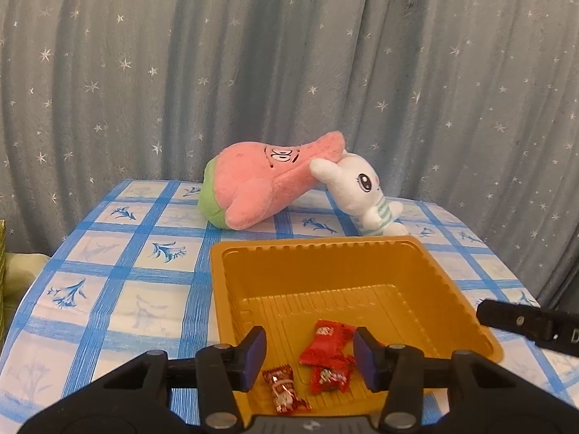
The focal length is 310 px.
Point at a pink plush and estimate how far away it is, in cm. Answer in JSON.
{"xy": [270, 184], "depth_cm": 43.1}
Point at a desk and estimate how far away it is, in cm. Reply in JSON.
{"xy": [114, 278], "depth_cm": 33.8}
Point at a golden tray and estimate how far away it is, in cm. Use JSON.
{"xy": [437, 282], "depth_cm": 35.6}
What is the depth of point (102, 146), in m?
0.562
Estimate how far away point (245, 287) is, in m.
0.347
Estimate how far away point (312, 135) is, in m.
0.605
